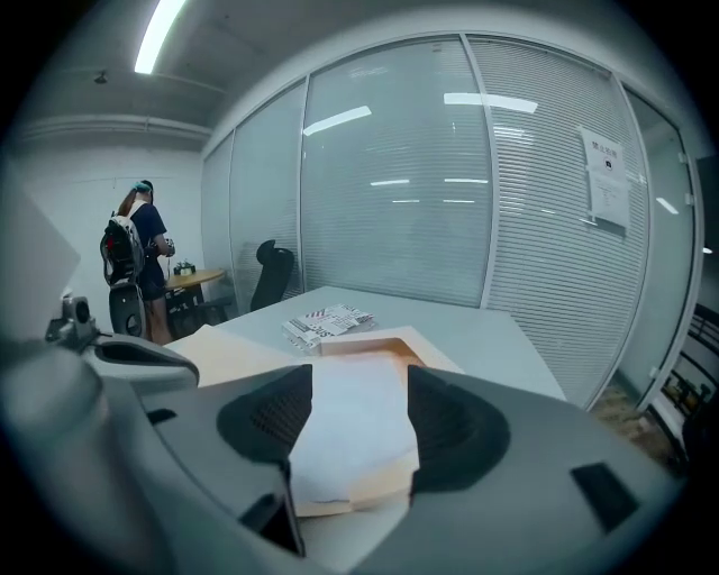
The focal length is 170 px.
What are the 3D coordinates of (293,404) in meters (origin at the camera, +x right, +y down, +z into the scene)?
(-0.032, 0.059, 0.071)

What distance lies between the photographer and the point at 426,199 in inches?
27.85

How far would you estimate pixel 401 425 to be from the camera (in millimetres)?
220

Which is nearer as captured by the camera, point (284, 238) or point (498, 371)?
point (498, 371)

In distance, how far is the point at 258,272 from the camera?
140.6cm

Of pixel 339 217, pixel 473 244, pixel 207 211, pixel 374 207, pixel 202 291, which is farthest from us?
pixel 202 291

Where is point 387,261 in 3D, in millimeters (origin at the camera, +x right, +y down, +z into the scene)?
(144, -128, 867)

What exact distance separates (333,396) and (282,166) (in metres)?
1.411

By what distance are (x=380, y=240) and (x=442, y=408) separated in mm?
848

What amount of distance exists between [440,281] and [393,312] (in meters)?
0.298

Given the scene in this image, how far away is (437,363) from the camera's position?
291 mm

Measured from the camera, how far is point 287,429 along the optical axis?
0.204 feet

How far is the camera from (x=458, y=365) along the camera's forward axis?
1.160ft

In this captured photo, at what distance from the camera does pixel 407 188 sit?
2.405 ft

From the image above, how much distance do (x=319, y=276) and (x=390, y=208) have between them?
0.606 meters

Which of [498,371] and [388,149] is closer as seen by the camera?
[498,371]

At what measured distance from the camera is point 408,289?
0.848 meters

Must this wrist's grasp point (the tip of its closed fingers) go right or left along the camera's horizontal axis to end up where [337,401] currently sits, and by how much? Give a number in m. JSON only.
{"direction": "left", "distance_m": 0.032}

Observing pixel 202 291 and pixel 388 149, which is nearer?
pixel 388 149

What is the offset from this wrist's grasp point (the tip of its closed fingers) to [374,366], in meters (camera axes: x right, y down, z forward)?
(0.042, 0.132, 0.258)

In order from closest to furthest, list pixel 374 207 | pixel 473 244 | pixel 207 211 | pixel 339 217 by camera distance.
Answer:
pixel 473 244, pixel 374 207, pixel 339 217, pixel 207 211

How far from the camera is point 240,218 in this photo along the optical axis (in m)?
1.387

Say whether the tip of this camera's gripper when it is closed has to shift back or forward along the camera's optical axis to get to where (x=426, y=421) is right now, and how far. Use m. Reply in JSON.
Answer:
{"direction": "back", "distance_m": 0.035}

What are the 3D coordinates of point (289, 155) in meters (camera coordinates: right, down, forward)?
(-0.499, -0.929, 0.985)

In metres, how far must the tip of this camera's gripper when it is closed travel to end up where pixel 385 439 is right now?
0.202

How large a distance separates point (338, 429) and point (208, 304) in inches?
52.27

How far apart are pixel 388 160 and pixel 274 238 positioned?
973 millimetres
